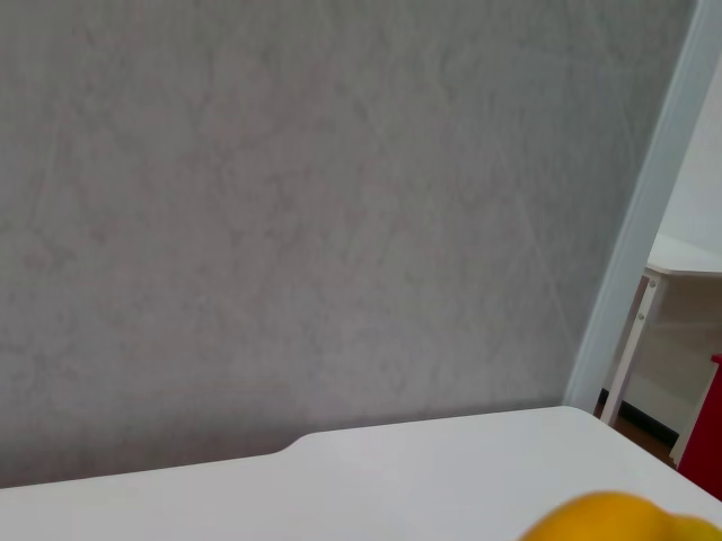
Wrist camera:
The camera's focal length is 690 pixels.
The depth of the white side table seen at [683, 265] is 177.8 cm.
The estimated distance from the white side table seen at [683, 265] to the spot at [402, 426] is 134.1 cm.
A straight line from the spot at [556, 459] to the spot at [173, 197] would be 47.1 cm long.
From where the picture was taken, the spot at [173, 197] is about 52.3 cm away.
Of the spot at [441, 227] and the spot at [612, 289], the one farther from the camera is the spot at [612, 289].
